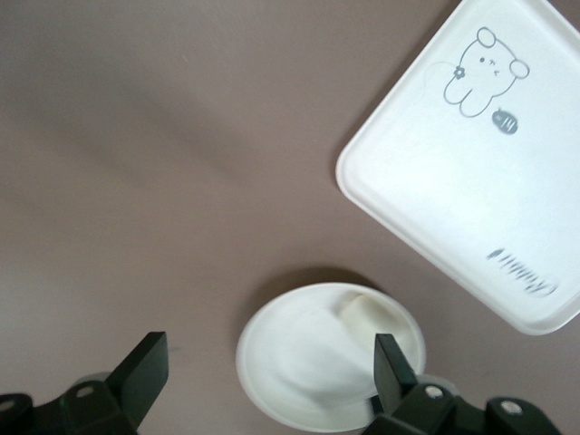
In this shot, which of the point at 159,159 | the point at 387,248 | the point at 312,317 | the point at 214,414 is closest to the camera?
the point at 159,159

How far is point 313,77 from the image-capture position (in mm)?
307

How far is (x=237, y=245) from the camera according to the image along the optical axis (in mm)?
360

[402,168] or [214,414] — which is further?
[214,414]

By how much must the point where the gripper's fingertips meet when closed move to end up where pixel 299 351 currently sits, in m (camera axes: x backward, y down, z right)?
(-0.234, 0.085, 0.018)

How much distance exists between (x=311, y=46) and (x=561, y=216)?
0.293 m

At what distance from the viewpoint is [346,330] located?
389 mm

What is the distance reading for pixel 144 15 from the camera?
29.3 cm

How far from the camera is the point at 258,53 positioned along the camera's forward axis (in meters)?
0.302

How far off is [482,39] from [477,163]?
0.106 meters

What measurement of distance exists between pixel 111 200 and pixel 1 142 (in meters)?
0.110

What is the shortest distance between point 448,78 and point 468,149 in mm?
67

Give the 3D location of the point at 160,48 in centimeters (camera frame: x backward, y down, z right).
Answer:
(-30.1, -15.0, -11.4)

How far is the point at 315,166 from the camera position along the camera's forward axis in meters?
0.333

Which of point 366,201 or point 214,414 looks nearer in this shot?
point 366,201

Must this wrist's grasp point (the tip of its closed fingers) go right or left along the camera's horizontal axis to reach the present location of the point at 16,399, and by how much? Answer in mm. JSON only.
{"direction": "left", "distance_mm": 70}

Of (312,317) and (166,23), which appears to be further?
(312,317)

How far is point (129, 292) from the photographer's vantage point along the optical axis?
379 millimetres

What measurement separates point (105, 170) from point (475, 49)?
35.2 cm

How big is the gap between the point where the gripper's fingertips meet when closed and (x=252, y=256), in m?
0.204

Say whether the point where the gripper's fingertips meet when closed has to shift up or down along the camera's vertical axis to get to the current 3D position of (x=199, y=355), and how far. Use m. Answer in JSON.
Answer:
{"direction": "down", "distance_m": 0.094}

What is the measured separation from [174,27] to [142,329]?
31.1 centimetres

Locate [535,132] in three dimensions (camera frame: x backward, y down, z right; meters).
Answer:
(-0.318, -0.081, 0.221)

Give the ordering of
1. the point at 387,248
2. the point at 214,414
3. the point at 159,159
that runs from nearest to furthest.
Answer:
the point at 159,159, the point at 387,248, the point at 214,414

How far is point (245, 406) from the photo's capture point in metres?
0.431

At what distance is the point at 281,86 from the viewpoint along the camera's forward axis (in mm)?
310

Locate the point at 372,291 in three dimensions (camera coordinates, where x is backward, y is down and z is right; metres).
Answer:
(-0.359, 0.071, 0.081)
